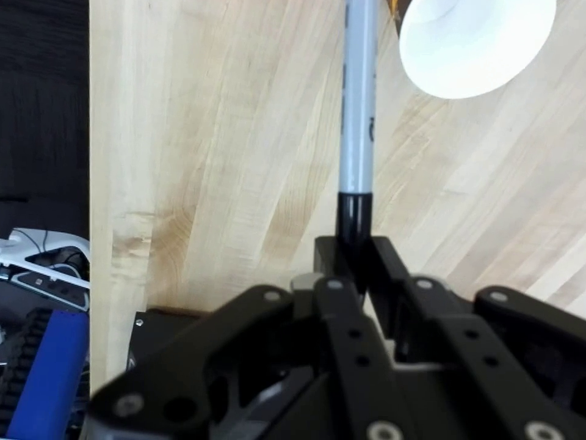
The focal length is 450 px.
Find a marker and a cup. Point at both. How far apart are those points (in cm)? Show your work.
Marker: at (358, 110), depth ~ 16.0 cm
Cup: at (478, 45), depth ~ 30.7 cm
Offset across the image ~ 13.7 cm
Depth offset = 30.7 - 16.0 = 14.7 cm
Total distance = sqrt(offset across the image**2 + depth offset**2) = sqrt(13.7**2 + 14.7**2) = 20.1 cm
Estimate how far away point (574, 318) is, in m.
0.112
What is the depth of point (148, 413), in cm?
8.1
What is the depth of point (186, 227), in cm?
50.8
